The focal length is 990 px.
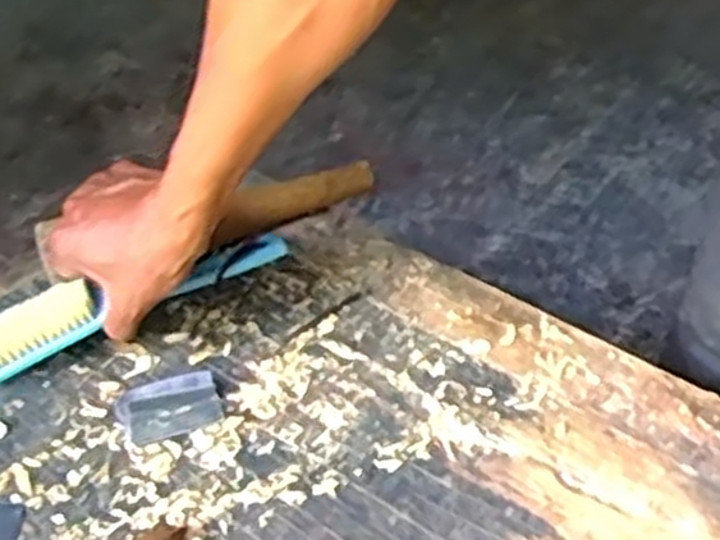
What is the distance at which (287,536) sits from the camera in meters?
0.60

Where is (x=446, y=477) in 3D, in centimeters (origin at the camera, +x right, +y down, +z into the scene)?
(5.5, 13.3, 63.1)

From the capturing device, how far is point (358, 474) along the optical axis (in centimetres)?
63.7

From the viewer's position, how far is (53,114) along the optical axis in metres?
1.94

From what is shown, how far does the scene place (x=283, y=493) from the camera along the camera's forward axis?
2.058 feet

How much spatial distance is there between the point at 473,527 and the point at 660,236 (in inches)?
44.19

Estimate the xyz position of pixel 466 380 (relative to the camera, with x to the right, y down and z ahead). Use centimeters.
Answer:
(7.5, 7.8, 69.7)

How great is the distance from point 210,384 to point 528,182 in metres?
1.16

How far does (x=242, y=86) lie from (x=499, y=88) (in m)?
1.80

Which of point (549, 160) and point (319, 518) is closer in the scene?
point (319, 518)

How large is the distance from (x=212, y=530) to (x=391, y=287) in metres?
0.25

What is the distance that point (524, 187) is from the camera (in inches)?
68.50

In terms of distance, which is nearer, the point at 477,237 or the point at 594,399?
the point at 594,399

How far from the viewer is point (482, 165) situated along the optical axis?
1795 millimetres

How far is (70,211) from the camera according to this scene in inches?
26.07

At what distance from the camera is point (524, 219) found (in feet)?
5.47

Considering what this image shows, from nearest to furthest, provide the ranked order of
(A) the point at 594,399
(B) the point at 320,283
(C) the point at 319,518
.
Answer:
(C) the point at 319,518 < (A) the point at 594,399 < (B) the point at 320,283

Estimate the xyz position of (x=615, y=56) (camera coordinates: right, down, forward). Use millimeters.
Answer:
(595, -495, 2294)

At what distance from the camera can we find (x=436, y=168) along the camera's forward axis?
1.81 meters

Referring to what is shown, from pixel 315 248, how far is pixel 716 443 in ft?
1.15

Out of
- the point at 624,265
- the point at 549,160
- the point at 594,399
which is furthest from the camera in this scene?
the point at 549,160

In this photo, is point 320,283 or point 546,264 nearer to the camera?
point 320,283

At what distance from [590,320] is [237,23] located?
1.05 m
